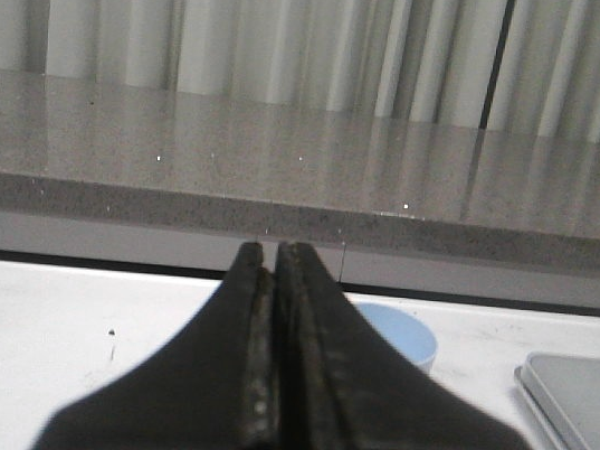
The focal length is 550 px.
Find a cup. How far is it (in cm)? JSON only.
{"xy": [403, 333], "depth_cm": 41.4}
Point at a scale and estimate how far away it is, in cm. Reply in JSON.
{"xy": [583, 395], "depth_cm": 41.9}
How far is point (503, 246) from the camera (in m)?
0.598
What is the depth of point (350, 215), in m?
0.585
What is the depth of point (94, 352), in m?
0.455
